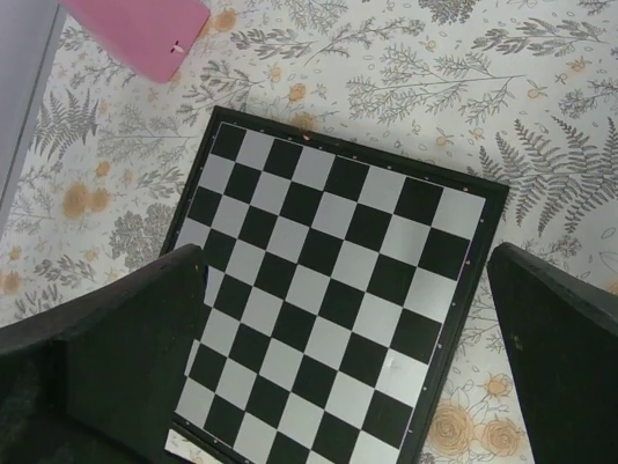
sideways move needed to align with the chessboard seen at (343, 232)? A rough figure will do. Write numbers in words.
Left by five millimetres.

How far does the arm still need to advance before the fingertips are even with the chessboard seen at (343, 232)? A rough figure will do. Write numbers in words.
One hundred eighty-one millimetres.

